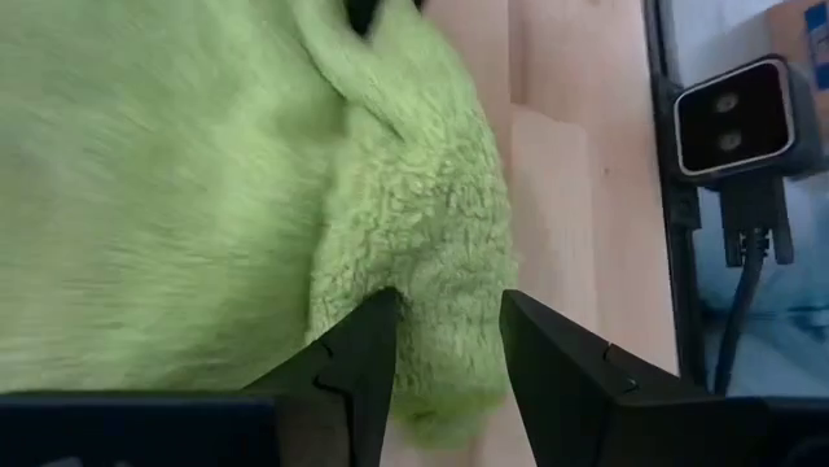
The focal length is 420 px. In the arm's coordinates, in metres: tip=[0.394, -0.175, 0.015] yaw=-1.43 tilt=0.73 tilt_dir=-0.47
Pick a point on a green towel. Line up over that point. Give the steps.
Green towel: at (434, 247)
Where the gripper would land: (456, 310)
Gap right in the picture ≈ -0.010 m
Gap up in the picture ≈ 0.016 m
Picture right, in the arm's axes = (cos(yaw), sin(yaw)) = (cos(-1.43), sin(-1.43)) = (0.140, -0.990)
Picture up, in the arm's axes = (-sin(yaw), cos(yaw)) = (0.990, 0.140)
Move = gap right × picture right + gap up × picture up = -0.010 × (0.140, -0.990) + 0.016 × (0.990, 0.140) = (0.014, 0.012) m
New position = tip + move = (0.394, -0.175) + (0.014, 0.012) = (0.408, -0.163) m
Length of the move = √(0.014² + 0.012²) = 0.018 m
Lined up before moving (within 0.02 m)? 0.018 < 0.02, so yes
